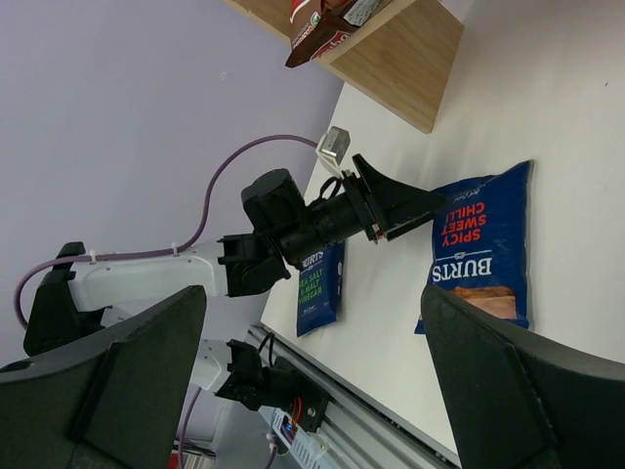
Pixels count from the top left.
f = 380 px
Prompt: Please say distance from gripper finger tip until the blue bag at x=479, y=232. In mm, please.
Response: 335 mm

